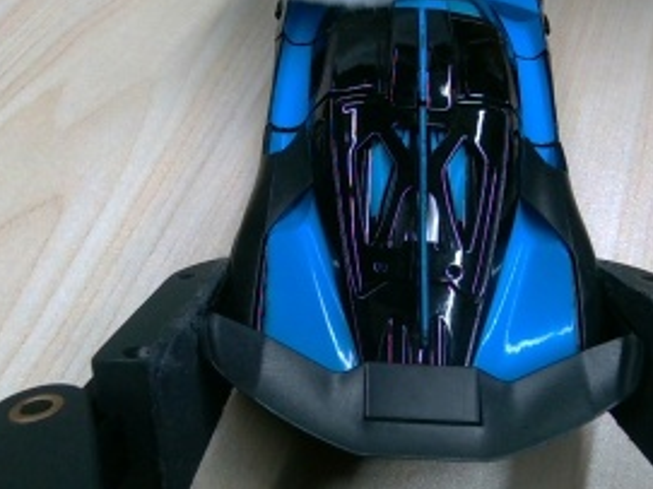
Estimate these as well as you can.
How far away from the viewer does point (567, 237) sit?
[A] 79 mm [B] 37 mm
A
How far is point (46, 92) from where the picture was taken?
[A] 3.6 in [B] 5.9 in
B
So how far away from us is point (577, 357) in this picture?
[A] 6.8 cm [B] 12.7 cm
A
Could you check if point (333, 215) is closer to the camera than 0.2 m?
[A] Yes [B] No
A
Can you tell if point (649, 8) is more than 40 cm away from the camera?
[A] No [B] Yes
A
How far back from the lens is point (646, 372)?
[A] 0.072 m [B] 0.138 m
A
